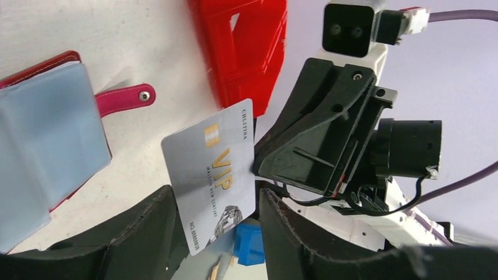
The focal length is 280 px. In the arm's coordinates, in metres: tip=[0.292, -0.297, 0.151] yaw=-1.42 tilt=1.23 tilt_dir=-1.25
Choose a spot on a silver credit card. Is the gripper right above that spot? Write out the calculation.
Silver credit card: at (212, 173)
Spot straight below the gripper: (195, 186)
Offset right in the picture ≈ 0.010 m
Offset up in the picture ≈ 0.004 m
Picture right, in the arm's axes = (cos(yaw), sin(yaw)) = (cos(-1.42), sin(-1.42)) = (0.150, -0.989)
Picture up, in the arm's axes = (-sin(yaw), cos(yaw)) = (0.989, 0.150)
Move = offset right × picture right + offset up × picture up = 0.010 × (0.150, -0.989) + 0.004 × (0.989, 0.150) = (0.005, -0.009) m
New position = tip + move = (0.292, -0.297) + (0.005, -0.009) = (0.297, -0.306) m
Length of the move = √(0.005² + (-0.009)²) = 0.010 m
Lined up (within 0.02 m)? 0.010 < 0.02, so yes
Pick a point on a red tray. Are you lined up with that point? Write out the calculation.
Red tray: at (244, 46)
Spot straight below the gripper: (195, 186)
Offset right in the picture ≈ 0.348 m
Offset up in the picture ≈ -0.049 m, after correcting for the viewing angle (in raw pixels, the point is above the landing spot)
Picture right, in the arm's axes = (cos(yaw), sin(yaw)) = (cos(-1.42), sin(-1.42)) = (0.150, -0.989)
Picture up, in the arm's axes = (-sin(yaw), cos(yaw)) = (0.989, 0.150)
Move = offset right × picture right + offset up × picture up = 0.348 × (0.150, -0.989) + (-0.049) × (0.989, 0.150) = (0.004, -0.352) m
New position = tip + move = (0.292, -0.297) + (0.004, -0.352) = (0.296, -0.649) m
Length of the move = √(0.004² + (-0.352)²) = 0.352 m
Lined up (within 0.02 m)? 0.352 ≥ 0.02, so no
